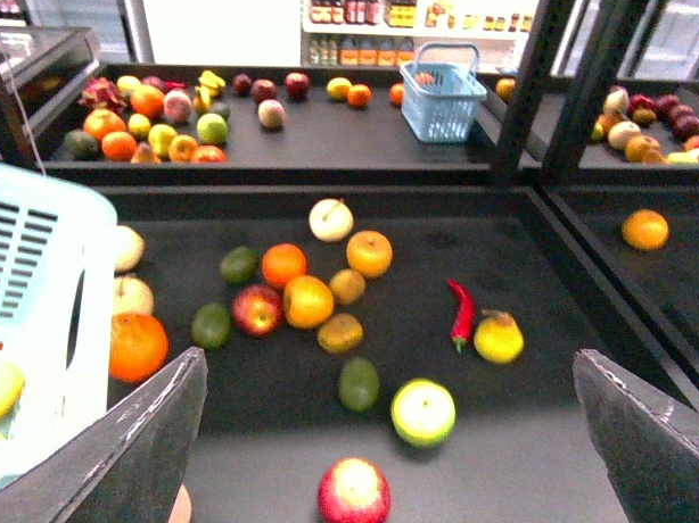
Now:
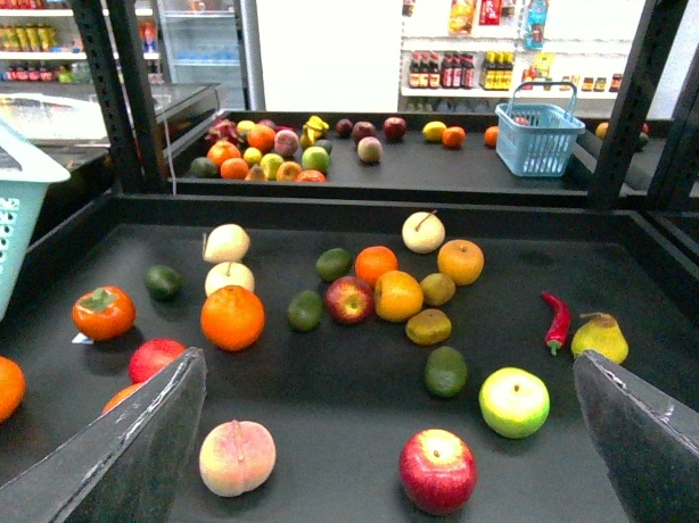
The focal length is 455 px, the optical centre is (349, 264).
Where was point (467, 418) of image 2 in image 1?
[379, 431]
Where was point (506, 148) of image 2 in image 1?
[411, 111]
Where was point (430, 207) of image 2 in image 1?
[338, 191]
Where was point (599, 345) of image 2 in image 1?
[498, 342]
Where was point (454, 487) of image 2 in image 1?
[371, 520]
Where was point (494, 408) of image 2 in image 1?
[405, 426]
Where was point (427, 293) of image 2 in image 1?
[337, 295]
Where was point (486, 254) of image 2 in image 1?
[394, 242]
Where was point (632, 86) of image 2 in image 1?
[529, 68]
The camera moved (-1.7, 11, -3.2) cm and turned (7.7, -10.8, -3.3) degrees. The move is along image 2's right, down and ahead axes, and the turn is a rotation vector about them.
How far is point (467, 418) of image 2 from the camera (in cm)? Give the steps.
In image 1: (379, 431)
Lens distortion: small
Corrected for the turn = (379, 431) rotated by (-7.7, 10.8, 3.3) degrees = (460, 515)
Parallax in y = 515 - 418 = 97 px
Pixels from centre = 515 - 264 = 251 px
Depth = (focal length × move down - pixels from centre × move ahead) / parallax = (455 × 11 - 251 × (-3.2)) / 97 = (5005 - (-803.2)) / 97 = 5808.2 / 97 = 59.9 cm
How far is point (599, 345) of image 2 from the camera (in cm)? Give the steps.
In image 1: (498, 342)
Lens distortion: small
Corrected for the turn = (498, 342) rotated by (-7.7, 10.8, 3.3) degrees = (601, 429)
Parallax in y = 429 - 345 = 84 px
Pixels from centre = 429 - 264 = 165 px
Depth = (focal length × move down - pixels from centre × move ahead) / parallax = (455 × 11 - 165 × (-3.2)) / 84 = (5005 - (-528)) / 84 = 5533 / 84 = 65.9 cm
